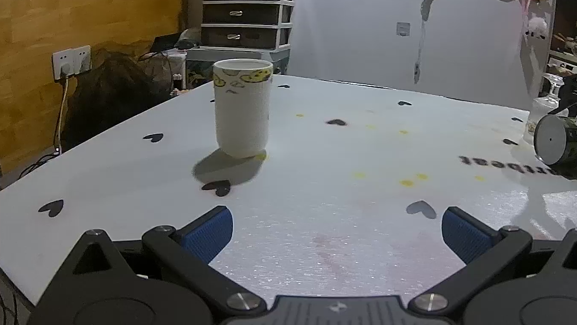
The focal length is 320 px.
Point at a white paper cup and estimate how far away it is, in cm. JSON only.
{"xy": [242, 82], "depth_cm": 29.8}
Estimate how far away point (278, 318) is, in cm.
5.4
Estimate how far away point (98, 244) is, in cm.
7.1
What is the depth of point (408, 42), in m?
1.23
